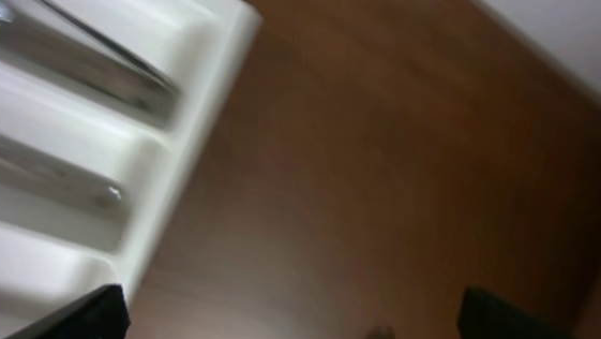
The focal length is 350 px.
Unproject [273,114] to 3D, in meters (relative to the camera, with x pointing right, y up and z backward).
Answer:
(-0.026, 0.053, -0.335)

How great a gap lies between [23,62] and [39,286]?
0.185 meters

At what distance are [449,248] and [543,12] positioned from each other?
0.274 m

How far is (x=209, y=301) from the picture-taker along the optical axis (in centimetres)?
33.5

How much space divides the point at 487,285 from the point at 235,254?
0.331m

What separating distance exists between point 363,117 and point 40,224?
30.6cm

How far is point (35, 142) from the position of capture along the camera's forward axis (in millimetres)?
274

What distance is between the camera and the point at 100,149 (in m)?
0.290

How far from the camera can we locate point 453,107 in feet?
1.315

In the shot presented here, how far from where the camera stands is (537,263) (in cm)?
47.2

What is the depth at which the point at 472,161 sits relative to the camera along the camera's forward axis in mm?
418

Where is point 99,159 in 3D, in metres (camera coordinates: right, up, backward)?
(-0.172, 0.009, -0.290)

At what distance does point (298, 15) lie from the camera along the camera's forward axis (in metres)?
0.332

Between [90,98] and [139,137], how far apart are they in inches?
1.90

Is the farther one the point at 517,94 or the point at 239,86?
the point at 517,94

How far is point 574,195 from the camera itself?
480 mm

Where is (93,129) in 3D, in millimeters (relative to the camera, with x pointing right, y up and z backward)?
(-174, 34, -286)

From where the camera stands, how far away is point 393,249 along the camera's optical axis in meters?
0.396

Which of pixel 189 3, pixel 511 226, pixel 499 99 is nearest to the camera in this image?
pixel 189 3

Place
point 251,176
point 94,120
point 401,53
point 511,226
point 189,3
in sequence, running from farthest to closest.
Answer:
point 511,226 > point 401,53 > point 251,176 > point 94,120 > point 189,3

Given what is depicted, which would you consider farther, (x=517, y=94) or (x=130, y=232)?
(x=517, y=94)

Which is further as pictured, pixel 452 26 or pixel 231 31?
pixel 452 26

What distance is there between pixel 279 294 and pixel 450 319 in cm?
23.1
